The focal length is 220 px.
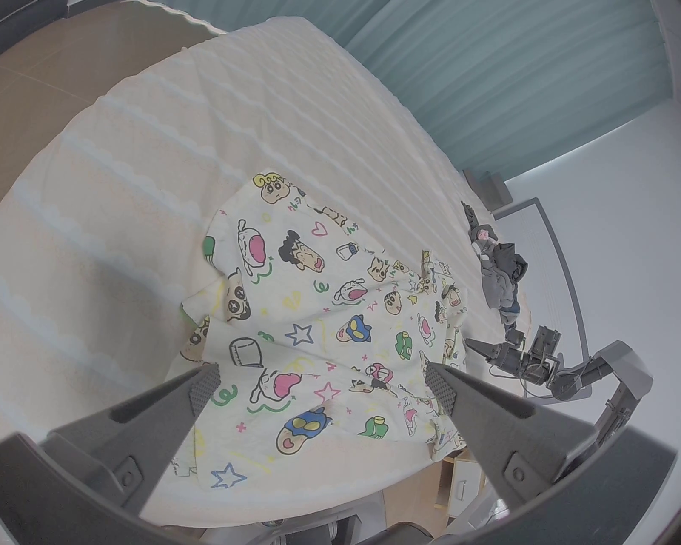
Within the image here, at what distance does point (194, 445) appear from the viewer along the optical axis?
0.420 feet

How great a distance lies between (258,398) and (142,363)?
9.9 cm

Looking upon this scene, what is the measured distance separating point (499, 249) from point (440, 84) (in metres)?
1.099

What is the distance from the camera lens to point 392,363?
313 mm

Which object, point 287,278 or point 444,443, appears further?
point 444,443

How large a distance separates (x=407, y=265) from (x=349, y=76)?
0.702m

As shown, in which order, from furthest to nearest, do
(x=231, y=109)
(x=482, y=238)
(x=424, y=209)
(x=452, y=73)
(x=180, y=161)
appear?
(x=452, y=73) > (x=482, y=238) > (x=424, y=209) > (x=231, y=109) > (x=180, y=161)

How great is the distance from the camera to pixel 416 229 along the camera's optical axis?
51.6 centimetres

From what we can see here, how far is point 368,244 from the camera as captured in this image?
0.351 metres

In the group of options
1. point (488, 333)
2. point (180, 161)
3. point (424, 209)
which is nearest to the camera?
point (180, 161)

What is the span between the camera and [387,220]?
0.430 meters

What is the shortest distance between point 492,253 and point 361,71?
982mm

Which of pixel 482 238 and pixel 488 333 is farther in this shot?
pixel 482 238

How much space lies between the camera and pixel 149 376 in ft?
0.406

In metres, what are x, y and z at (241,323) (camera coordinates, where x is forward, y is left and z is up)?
(0.183, 0.088, -0.046)

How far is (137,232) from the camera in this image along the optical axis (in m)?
0.143

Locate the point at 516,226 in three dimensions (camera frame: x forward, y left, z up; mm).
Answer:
(1515, -1447, 355)

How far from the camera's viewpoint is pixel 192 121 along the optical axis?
7.96 inches

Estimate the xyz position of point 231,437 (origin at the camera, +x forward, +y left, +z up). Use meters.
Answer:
(0.149, 0.089, -0.142)

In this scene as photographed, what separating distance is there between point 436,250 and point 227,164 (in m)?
0.522

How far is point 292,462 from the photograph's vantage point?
0.576 feet

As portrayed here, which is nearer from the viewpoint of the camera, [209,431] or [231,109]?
[209,431]

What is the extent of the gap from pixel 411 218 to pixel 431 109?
127.2cm
